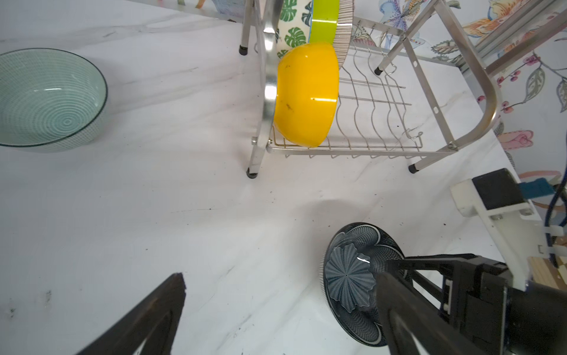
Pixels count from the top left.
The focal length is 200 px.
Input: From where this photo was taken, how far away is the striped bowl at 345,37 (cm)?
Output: Estimated at 26.0 cm.
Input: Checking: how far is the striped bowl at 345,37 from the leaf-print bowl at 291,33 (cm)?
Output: That's roughly 7.2 cm.
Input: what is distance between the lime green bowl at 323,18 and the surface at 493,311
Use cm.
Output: Somewhere around 31.0 cm.
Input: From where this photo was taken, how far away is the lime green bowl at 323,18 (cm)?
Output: Its depth is about 24.6 cm.
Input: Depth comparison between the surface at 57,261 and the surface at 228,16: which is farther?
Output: The surface at 228,16 is farther.
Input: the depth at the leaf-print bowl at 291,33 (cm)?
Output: Looks like 24.4 cm.
